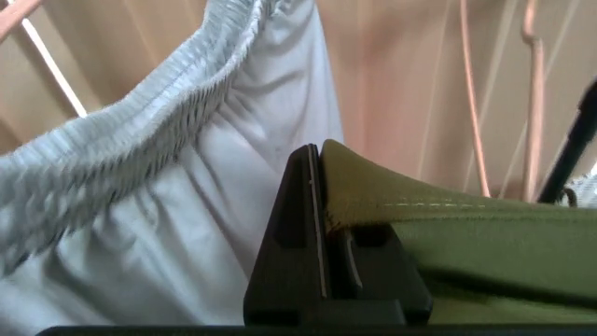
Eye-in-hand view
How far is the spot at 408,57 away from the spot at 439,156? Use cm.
26.6 centimeters.
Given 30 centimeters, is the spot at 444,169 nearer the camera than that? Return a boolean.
False
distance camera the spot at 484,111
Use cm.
63.8 centimeters.
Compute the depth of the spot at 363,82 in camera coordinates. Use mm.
521 millimeters.
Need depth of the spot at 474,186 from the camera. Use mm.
776 millimeters.
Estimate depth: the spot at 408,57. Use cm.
52.1 centimeters.
